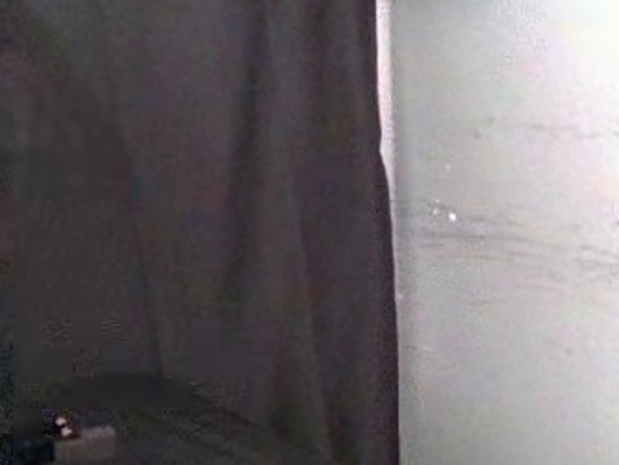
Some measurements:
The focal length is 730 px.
Input: What is the distance between the camera and the spot at 223,364?
Output: 930 mm.
Input: Judging from the image, how far is the spot at 397,386 from the spot at 529,317?
Output: 218 mm.
Input: Kindly provide the distance between the spot at 297,263 and the spot at 501,304.
Output: 258 mm.
Input: The spot at 529,317 is less than 600 mm from camera, true? Answer yes or no.
Output: No.
Input: what depth is the spot at 397,386 at
Output: 947 mm.
Input: How far away from the viewer does the spot at 510,213 sit?
Output: 814 mm.
Input: Check if the spot at 63,69 is closer to camera than the spot at 297,263. Answer yes or no.
Output: Yes.
